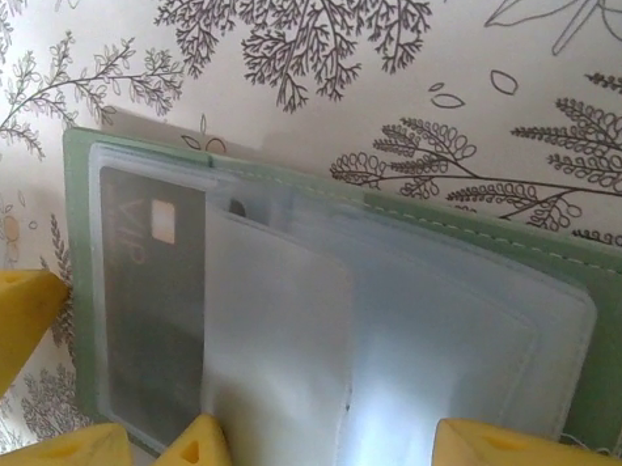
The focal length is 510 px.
Input: Scanning the photo from the right edge inward, does the wallet show up later than the black credit card at <151, 217>?
Output: no
Input: If the black credit card at <151, 217>'s image x-coordinate (increasing rightward) were mistakenly reported using the wallet's, would the value be too large or too small?
Output: too large
